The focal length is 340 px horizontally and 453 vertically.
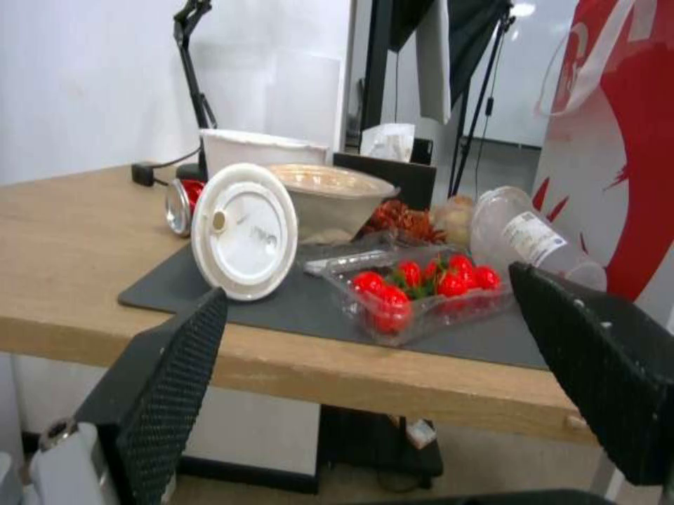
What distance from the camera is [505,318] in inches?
12.61

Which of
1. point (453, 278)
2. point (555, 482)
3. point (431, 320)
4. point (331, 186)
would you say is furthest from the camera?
point (555, 482)

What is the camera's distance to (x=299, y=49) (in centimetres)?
75.7

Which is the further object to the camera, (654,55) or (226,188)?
(654,55)

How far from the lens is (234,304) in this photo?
0.278m

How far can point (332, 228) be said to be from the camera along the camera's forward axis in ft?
1.384

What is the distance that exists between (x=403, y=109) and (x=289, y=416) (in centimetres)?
188.5

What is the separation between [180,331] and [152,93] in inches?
34.16

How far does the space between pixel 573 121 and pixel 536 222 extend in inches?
6.36

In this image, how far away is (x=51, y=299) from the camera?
25.3cm

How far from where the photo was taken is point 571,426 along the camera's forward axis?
22.1 cm

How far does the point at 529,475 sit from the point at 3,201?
1.497m

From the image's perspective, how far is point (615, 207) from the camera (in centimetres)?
36.4

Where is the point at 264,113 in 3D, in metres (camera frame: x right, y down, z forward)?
(-0.173, -0.254, 0.791)

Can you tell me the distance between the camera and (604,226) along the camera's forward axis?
377 millimetres

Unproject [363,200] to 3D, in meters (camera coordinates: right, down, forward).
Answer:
(0.029, -0.053, 0.407)

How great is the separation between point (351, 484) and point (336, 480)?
1.86 inches

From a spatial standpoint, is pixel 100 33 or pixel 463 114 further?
pixel 463 114

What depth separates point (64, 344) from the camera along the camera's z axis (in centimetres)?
22.9

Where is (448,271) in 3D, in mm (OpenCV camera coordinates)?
(100, 8, 312)

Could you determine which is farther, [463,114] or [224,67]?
[463,114]

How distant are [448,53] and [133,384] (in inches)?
56.89

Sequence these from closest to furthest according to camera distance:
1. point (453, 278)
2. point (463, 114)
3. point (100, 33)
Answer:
point (453, 278) < point (100, 33) < point (463, 114)
